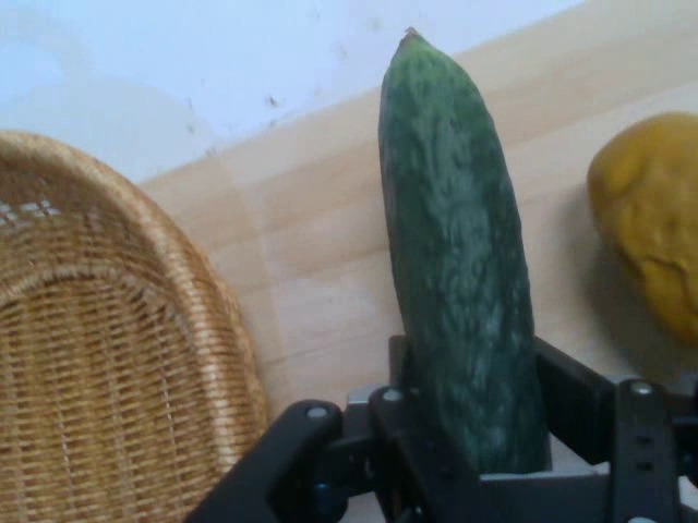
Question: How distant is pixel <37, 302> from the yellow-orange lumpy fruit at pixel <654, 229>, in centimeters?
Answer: 27.3

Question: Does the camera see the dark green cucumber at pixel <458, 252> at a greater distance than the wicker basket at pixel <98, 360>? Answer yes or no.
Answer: no

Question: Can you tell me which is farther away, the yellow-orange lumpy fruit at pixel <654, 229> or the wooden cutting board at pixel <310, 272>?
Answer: wooden cutting board

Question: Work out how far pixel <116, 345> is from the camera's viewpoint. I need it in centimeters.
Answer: 30.4

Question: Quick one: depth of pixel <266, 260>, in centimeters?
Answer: 28.8

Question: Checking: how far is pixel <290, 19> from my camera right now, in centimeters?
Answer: 30.8

